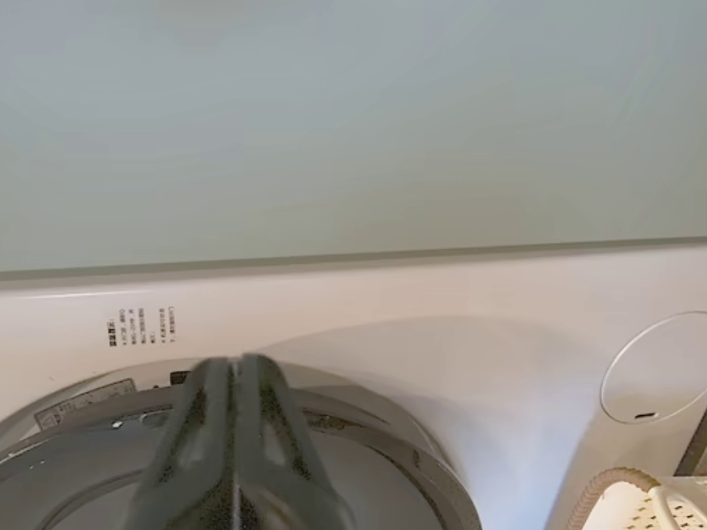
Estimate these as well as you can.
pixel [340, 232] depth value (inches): 17
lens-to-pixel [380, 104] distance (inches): 16
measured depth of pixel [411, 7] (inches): 15
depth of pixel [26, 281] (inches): 16
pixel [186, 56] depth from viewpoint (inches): 14
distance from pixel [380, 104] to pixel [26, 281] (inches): 9
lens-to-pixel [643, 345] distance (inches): 22
